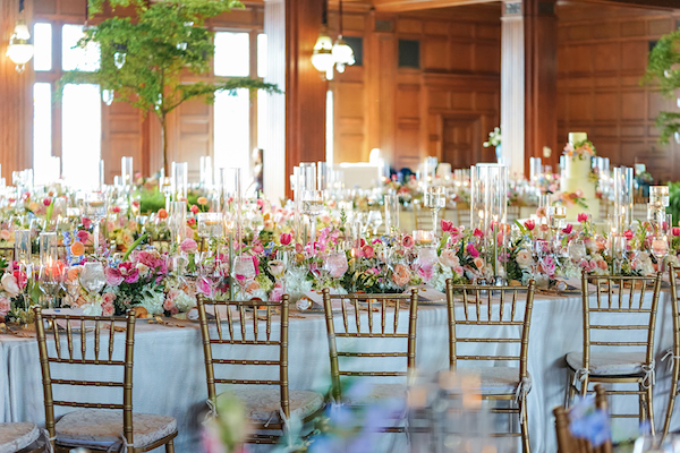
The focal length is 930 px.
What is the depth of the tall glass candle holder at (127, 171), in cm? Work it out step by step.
Endpoints: (127, 156), (127, 185)
Actual size ≈ 28.3 cm
Apparent size = 185 - 156 = 29 px
Distance from the camera = focal length * actual size / apparent size = 930 * 28.3 / 29 = 907.6 cm
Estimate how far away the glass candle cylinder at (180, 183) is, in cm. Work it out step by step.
Endpoints: (179, 162), (179, 200)
Actual size ≈ 29.0 cm
Apparent size = 200 - 162 = 38 px
Distance from the camera = focal length * actual size / apparent size = 930 * 29.0 / 38 = 709.7 cm
